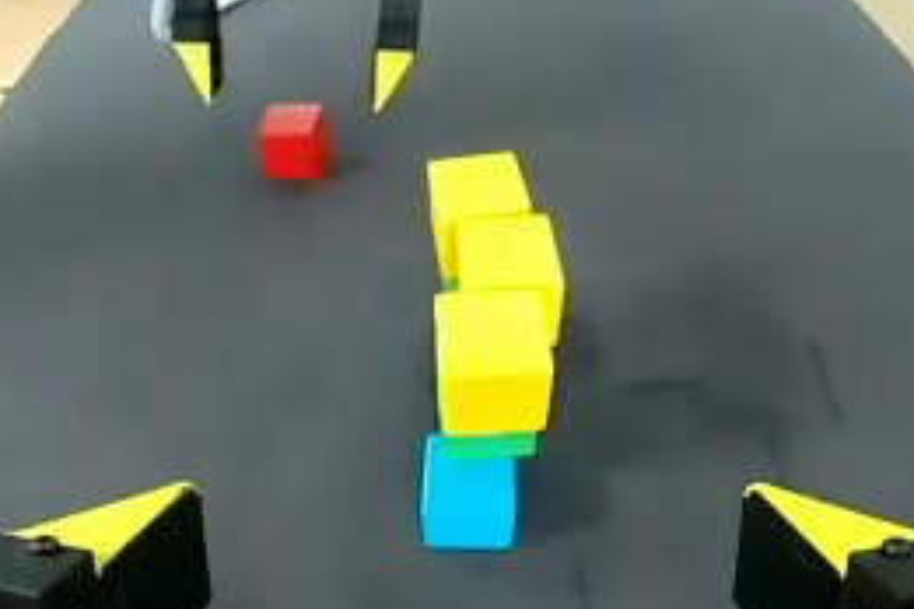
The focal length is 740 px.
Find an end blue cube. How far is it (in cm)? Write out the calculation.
Location: (464, 491)
Endpoints: (421, 491), (516, 491)
Size in the image = 516 - 421 = 95 px
True size ≈ 3.0 cm
Distance = focal length × true size / size in the image = 740 × 3.0 / 95 = 23.4 cm
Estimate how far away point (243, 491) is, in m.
0.255
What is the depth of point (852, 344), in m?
0.304
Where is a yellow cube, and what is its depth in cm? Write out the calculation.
Location: (495, 358)
Endpoints: (493, 292), (493, 432)
Size in the image = 432 - 292 = 140 px
True size ≈ 4.0 cm
Distance = focal length × true size / size in the image = 740 × 4.0 / 140 = 21.1 cm
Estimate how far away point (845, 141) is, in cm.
41.3
